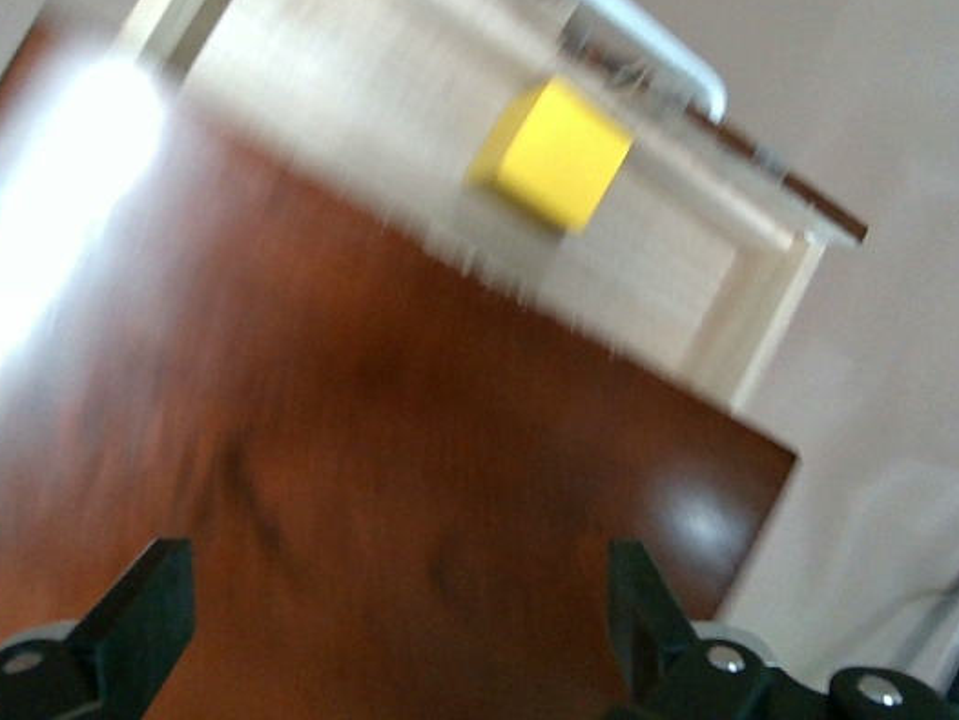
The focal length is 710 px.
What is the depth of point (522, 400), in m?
0.272
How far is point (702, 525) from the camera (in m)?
0.301
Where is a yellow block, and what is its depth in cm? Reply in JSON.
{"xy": [555, 150], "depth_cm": 33.8}
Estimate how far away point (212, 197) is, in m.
0.235
